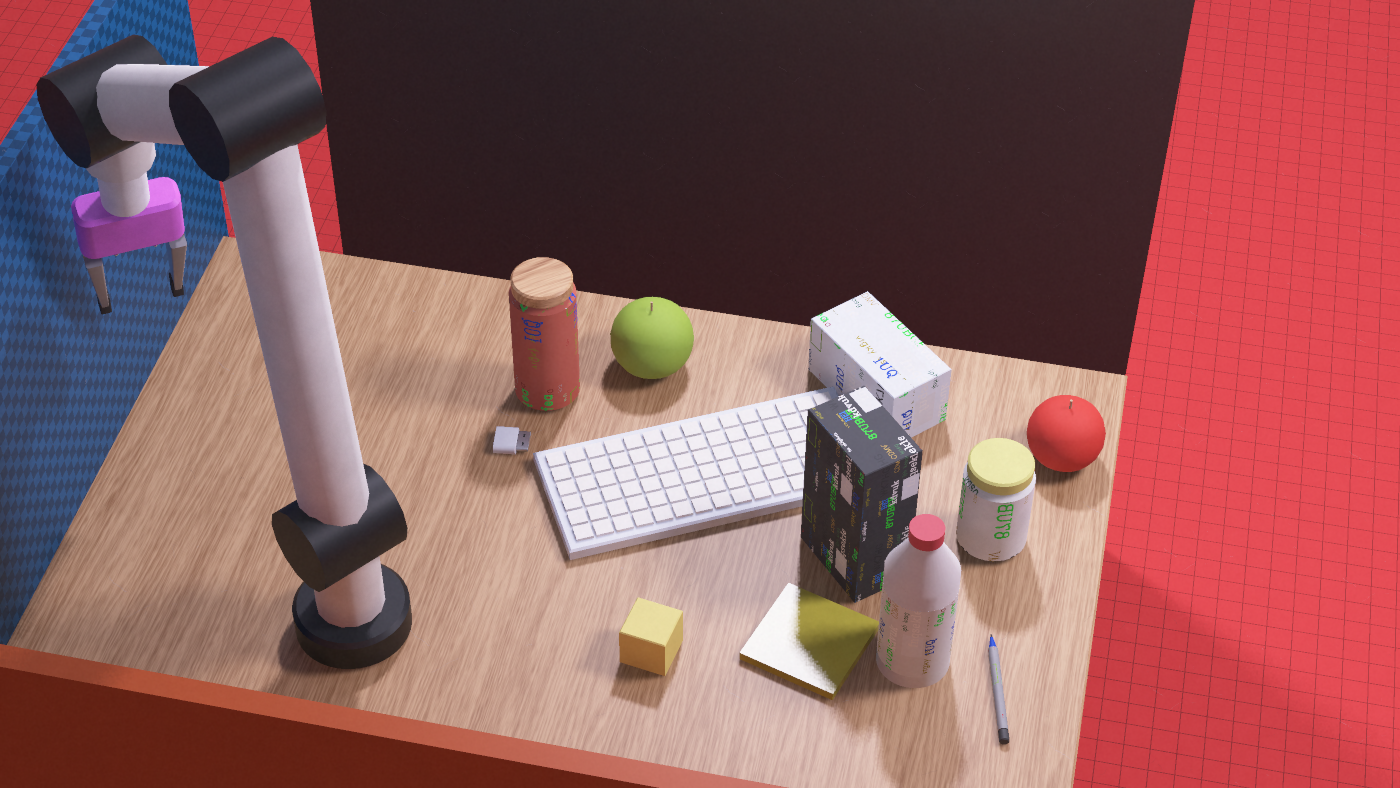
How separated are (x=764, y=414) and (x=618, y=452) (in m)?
0.147

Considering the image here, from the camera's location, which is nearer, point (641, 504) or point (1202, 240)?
point (641, 504)

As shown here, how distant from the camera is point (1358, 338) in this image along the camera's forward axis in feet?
11.130

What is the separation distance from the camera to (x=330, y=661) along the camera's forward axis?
6.994 ft

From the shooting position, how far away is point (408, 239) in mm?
2983

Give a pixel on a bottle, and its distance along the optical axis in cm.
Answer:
(918, 606), 205.2 cm

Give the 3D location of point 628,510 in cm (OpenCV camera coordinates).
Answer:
(-6.6, 10.7, 225.5)

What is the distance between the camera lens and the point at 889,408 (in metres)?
2.296

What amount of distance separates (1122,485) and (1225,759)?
1.452ft

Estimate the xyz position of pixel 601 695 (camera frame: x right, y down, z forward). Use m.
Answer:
(-0.085, 0.262, 2.123)

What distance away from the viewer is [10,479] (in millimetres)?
2110

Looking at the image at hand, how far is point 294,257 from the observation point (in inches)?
73.19

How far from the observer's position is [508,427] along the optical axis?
2333mm

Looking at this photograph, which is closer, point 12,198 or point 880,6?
point 12,198

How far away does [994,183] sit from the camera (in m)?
2.725

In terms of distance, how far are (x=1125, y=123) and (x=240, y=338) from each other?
96.4 centimetres

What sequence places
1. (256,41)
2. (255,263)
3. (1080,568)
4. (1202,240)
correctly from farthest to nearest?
(256,41), (1202,240), (1080,568), (255,263)

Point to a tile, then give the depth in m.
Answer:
[810,641], 2.154 m

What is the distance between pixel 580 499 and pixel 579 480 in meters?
0.021
